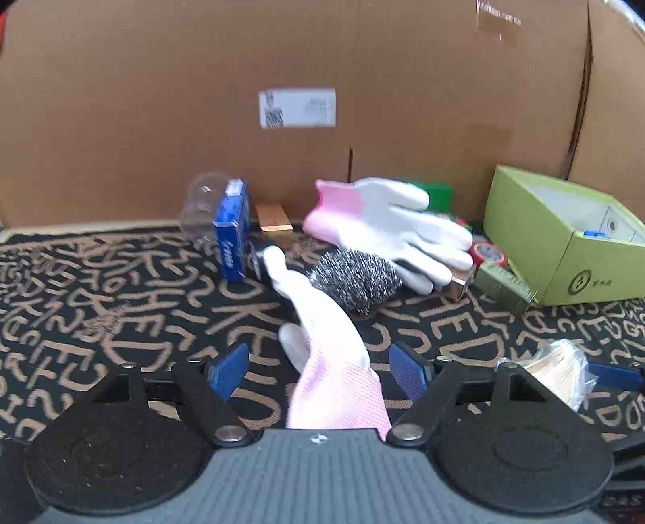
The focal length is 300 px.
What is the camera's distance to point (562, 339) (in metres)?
0.208

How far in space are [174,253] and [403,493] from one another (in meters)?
0.302

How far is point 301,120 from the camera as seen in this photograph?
29.3cm

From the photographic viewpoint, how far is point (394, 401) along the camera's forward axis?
171 millimetres

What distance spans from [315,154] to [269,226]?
100 mm

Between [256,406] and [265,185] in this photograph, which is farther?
[265,185]

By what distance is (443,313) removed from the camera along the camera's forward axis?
237 mm

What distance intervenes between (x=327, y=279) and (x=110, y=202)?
330 millimetres

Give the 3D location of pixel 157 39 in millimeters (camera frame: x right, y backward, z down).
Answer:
(-178, -218, -258)

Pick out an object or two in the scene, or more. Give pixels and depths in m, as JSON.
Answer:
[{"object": "big cardboard wall", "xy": [322, 60], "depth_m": 0.253}, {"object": "copper box", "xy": [274, 217], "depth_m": 0.310}, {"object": "steel wool scrubber", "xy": [354, 278], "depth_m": 0.215}, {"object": "blue medicine box", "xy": [231, 229], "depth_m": 0.229}, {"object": "pink cuff", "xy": [339, 400], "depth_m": 0.114}]

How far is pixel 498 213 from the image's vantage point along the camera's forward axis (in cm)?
32.4

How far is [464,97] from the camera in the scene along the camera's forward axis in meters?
0.274

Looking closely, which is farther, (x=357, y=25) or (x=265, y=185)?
(x=265, y=185)

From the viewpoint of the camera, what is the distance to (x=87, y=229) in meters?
0.326

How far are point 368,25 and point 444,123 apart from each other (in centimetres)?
14.2

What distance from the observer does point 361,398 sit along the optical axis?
114 mm

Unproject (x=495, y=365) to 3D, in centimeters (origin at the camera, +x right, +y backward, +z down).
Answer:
(13.2, -19.1, 6.9)

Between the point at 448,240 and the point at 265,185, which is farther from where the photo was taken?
the point at 265,185
